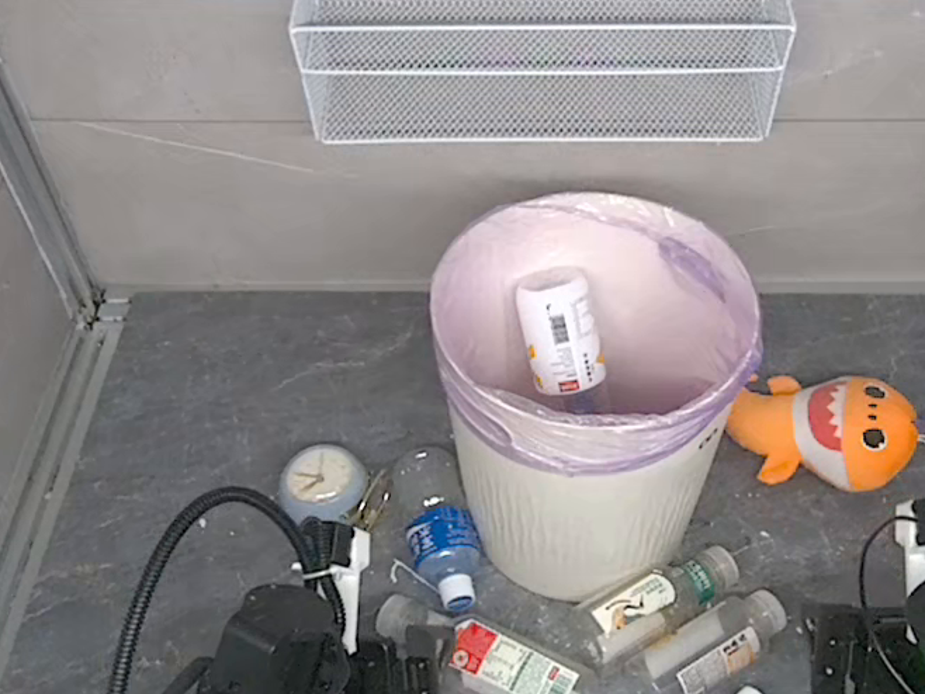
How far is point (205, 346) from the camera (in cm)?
117.4
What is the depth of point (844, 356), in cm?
118.1
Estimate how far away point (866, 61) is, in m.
1.02
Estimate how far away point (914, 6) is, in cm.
98.8
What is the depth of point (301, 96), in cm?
91.6
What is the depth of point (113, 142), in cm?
110.0
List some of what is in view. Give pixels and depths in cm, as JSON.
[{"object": "cream ribbed trash bin", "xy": [599, 535], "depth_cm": 86.1}, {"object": "white wire mesh basket", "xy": [377, 70], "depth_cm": 101.3}, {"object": "orange shark plush toy", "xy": [854, 433], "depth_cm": 99.3}, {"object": "pink bin liner bag", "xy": [678, 312], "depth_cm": 90.2}]
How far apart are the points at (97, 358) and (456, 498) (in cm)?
52.0
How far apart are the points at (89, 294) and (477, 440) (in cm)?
67.1
